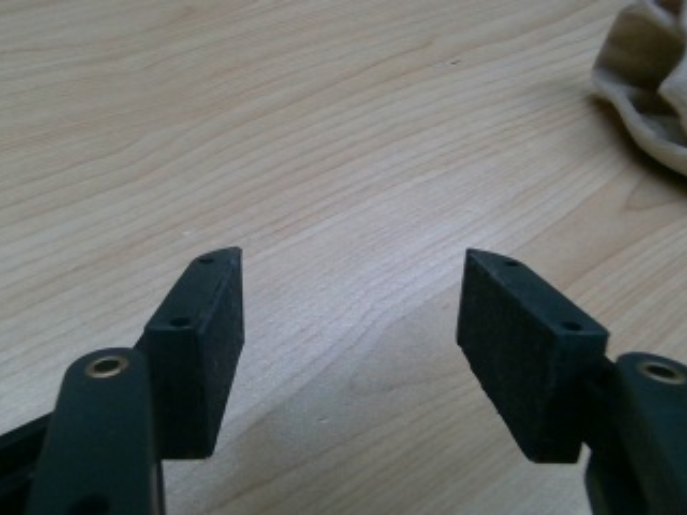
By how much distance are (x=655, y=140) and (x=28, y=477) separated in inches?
8.87

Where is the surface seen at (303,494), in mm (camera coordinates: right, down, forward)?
(-10, 58, 112)

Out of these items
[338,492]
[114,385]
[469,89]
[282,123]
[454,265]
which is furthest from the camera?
[469,89]

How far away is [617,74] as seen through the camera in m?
0.211

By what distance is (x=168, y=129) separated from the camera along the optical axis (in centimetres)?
18.7

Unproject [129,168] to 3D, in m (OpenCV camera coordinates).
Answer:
(-0.082, -0.034, 0.171)

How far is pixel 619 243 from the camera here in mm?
172

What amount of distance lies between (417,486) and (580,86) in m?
0.205

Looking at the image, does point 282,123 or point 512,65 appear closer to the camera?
point 282,123

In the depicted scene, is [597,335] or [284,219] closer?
[597,335]

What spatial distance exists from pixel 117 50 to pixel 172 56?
0.093ft

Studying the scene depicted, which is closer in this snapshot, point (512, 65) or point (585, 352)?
point (585, 352)

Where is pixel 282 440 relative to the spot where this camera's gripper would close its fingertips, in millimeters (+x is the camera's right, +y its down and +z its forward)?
(-16, 40, 5)

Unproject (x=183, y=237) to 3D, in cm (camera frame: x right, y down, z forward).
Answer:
(-5.4, -0.7, 15.5)

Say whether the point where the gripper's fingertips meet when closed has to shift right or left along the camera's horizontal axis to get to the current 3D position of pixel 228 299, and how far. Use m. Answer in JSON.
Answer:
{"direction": "left", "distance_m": 0.022}

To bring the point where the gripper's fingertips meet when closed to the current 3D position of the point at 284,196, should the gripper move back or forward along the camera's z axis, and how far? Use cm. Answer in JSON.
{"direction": "forward", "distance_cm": 5.7}

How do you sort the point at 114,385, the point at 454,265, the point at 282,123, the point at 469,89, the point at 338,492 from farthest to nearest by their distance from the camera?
the point at 469,89 → the point at 282,123 → the point at 454,265 → the point at 338,492 → the point at 114,385

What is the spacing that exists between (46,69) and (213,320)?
20.0 centimetres

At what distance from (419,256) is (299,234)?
4.1 cm

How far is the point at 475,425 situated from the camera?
0.416 ft

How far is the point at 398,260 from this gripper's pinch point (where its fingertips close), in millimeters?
48

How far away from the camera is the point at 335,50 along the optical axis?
0.235 meters

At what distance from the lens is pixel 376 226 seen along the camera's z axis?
0.546ft

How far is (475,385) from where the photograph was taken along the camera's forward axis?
134 mm

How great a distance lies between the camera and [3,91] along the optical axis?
19.3cm

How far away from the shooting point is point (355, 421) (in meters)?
0.124

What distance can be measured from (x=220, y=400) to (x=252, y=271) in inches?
2.84
